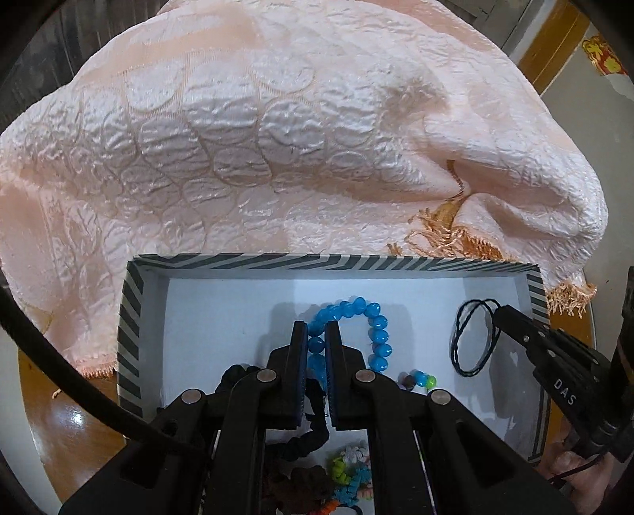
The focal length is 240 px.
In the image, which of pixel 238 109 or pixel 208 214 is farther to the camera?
pixel 208 214

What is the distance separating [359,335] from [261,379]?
0.087m

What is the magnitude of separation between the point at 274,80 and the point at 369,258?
3.91 inches

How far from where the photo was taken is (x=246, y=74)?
0.073 m

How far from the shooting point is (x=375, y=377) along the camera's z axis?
77 mm

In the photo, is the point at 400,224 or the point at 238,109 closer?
the point at 238,109

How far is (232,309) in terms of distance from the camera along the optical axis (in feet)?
0.456

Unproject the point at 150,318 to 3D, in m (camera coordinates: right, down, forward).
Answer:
(-0.099, 0.031, 0.118)

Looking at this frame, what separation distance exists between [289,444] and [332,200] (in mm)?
161

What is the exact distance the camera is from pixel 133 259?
4.01 inches

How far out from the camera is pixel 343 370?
85mm

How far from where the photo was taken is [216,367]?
127 millimetres

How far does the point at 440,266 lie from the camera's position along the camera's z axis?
0.493ft

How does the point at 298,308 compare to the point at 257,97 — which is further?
the point at 298,308

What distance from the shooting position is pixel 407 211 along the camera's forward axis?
0.193m

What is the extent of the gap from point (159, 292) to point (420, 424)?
15.2 cm

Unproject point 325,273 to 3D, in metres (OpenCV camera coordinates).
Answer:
(0.005, 0.005, 0.145)

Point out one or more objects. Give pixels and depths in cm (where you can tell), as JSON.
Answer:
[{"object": "blue bead bracelet", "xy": [378, 336]}, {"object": "striped-rim box", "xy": [277, 262], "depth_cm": 12.5}, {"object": "crumpled pink fringed cloth", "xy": [277, 130], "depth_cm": 8.9}]
